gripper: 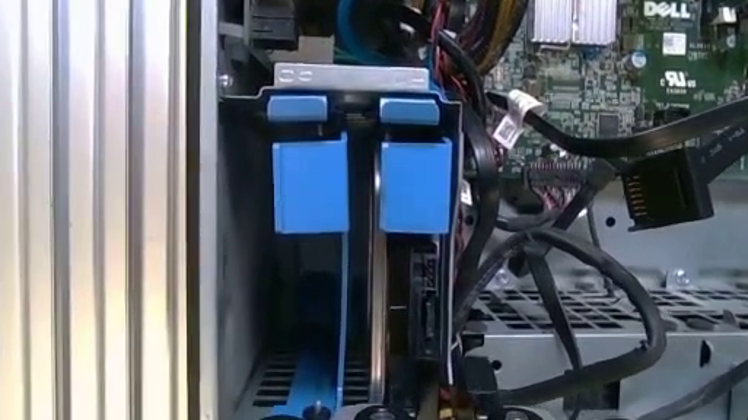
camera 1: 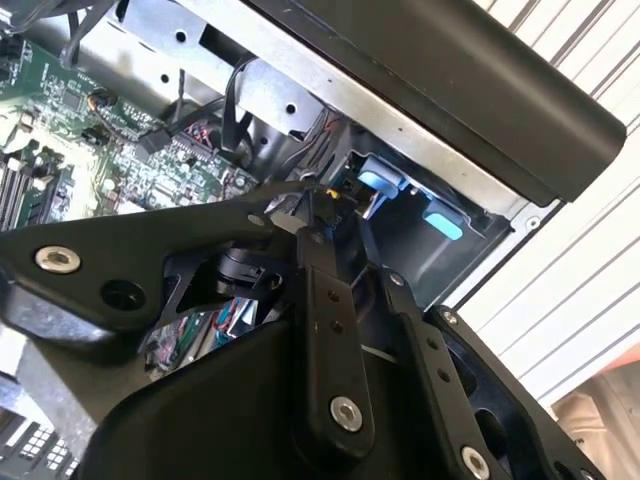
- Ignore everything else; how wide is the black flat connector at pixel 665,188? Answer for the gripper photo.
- Approx. 0.015 m
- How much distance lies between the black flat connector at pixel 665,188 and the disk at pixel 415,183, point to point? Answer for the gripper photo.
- Approx. 0.072 m
